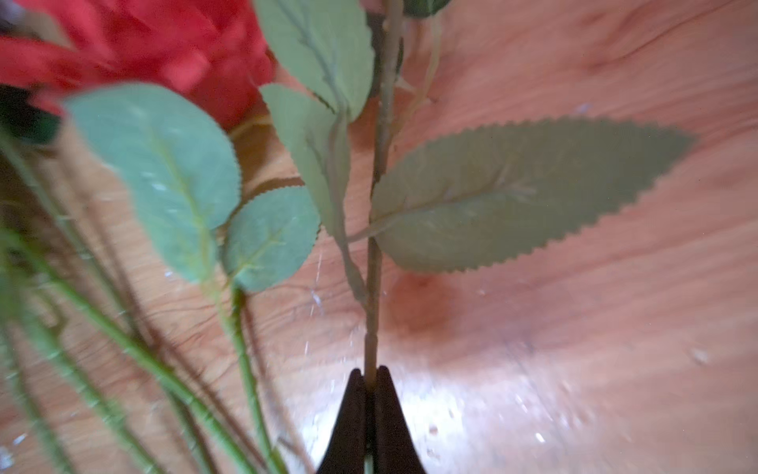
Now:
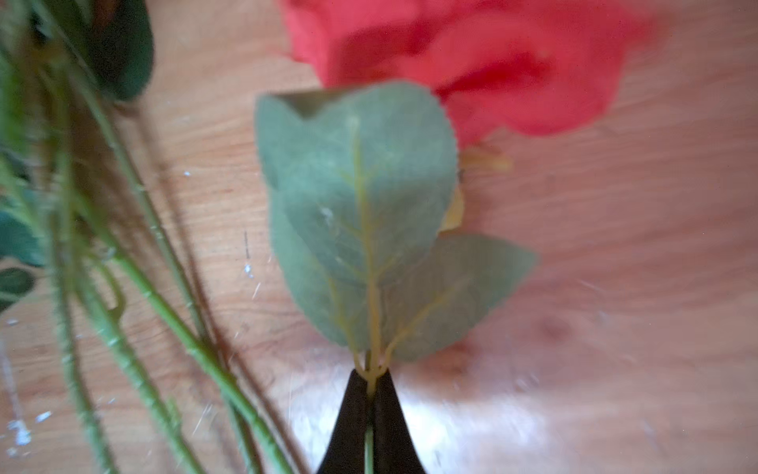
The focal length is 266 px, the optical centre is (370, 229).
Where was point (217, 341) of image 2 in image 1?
[155, 342]
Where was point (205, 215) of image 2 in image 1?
[126, 233]
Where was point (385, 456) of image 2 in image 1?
on the gripper
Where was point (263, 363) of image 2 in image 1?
[194, 353]
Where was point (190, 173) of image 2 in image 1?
[108, 198]
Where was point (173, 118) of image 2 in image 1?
[88, 152]
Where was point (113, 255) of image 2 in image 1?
[47, 279]
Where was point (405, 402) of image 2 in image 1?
[313, 364]
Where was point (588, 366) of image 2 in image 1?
[451, 303]
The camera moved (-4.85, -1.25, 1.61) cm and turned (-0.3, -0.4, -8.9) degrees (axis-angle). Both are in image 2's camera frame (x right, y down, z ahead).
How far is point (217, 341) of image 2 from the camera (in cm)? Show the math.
In image 1: (155, 342)
Lens distortion: small
With the camera's turn undone = (155, 342) rotated by (0.3, 0.4, 8.9) degrees = (144, 306)
Parallax in x = 144 - 217 = -73 px
Pixels from centre = 144 - 370 = -226 px
Depth = (focal length · move right - pixels from centre · move ahead) / parallax = (266 · (-4.85) - (-226) · 1.61) / (-73) = (-1290.1 - (-363.86)) / (-73) = -926.24 / (-73) = 12.7 cm
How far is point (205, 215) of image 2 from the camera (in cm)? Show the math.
In image 1: (126, 233)
Lens distortion: small
With the camera's turn undone = (126, 233) rotated by (0.3, 0.4, 8.9) degrees = (132, 194)
Parallax in x = 132 - 205 = -73 px
Pixels from centre = 132 - 370 = -238 px
Depth = (focal length · move right - pixels from centre · move ahead) / parallax = (266 · (-4.85) - (-238) · 1.61) / (-73) = (-1290.1 - (-383.18)) / (-73) = -906.92 / (-73) = 12.4 cm
